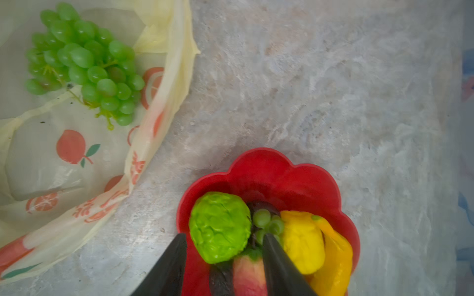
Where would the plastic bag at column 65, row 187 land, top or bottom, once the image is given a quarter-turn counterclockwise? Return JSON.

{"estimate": "bottom"}

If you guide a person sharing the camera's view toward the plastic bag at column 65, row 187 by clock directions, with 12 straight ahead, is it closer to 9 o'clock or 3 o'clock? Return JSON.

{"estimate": "9 o'clock"}

